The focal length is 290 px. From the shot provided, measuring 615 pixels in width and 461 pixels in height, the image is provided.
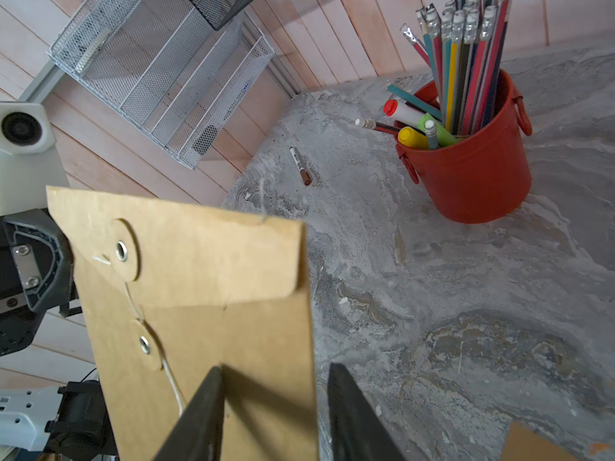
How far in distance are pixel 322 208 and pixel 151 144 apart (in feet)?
1.46

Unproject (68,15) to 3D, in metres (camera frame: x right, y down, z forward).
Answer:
(-0.469, -0.396, 0.504)

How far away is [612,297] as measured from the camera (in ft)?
0.80

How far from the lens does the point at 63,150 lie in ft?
1.81

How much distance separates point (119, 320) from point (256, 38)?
0.72m

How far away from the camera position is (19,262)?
0.581ft

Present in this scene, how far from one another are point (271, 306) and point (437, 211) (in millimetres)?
336

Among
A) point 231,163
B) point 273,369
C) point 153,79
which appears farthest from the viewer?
point 231,163

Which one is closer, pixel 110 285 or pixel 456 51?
pixel 110 285

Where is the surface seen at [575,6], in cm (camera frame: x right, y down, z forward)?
(31.4, -24.7, 36.4)

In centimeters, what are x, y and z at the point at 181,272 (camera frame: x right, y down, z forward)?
(-4.3, 1.3, 9.5)

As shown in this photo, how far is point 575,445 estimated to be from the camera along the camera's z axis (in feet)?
0.72

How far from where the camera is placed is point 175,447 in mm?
62

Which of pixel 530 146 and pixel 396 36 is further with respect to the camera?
pixel 396 36

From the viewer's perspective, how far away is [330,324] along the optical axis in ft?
1.25

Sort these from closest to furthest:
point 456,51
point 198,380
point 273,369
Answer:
1. point 273,369
2. point 198,380
3. point 456,51

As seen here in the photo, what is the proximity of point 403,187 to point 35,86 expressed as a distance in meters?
0.68

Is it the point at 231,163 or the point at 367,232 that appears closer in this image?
the point at 367,232

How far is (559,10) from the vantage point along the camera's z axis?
37.4 cm

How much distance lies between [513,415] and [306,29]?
27.11 inches

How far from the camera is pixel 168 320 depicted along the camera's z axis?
0.11 metres

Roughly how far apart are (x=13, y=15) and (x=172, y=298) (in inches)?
28.57

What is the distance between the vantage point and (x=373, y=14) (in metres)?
0.51
